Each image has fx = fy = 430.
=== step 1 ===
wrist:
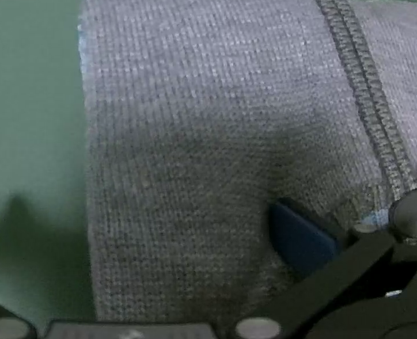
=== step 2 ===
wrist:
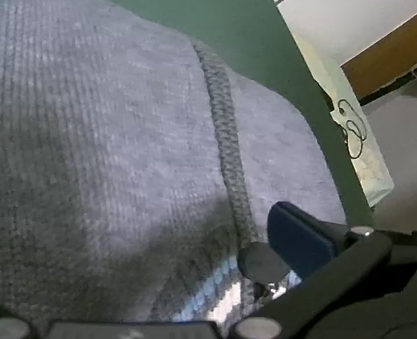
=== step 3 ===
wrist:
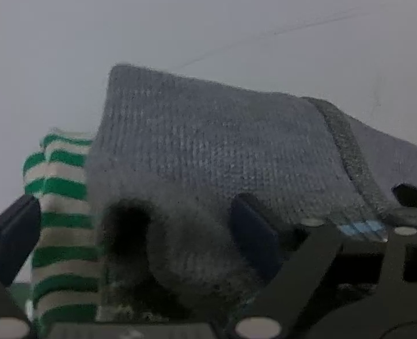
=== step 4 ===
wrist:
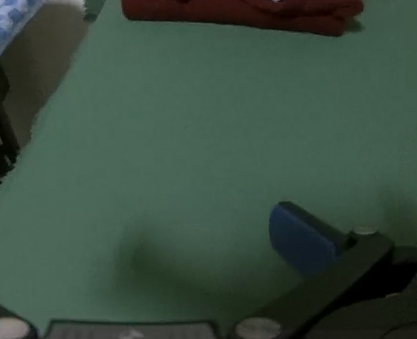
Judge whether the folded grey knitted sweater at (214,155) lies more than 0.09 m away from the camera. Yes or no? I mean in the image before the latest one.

yes

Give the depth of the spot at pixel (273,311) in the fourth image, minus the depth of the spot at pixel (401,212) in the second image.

-2.353 m

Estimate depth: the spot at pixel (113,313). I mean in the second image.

roughly 0.122 m

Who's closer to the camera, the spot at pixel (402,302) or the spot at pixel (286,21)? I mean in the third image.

the spot at pixel (402,302)

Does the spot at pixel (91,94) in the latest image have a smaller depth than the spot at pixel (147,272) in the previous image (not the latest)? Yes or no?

no

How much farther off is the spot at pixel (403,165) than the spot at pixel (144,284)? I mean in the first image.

roughly 0.037 m

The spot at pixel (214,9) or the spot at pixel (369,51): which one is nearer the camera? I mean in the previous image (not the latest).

the spot at pixel (214,9)

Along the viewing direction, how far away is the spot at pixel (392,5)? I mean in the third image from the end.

roughly 1.202 m

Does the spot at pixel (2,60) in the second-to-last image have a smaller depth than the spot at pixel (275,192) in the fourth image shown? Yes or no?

yes

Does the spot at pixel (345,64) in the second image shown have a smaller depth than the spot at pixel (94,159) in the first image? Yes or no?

no

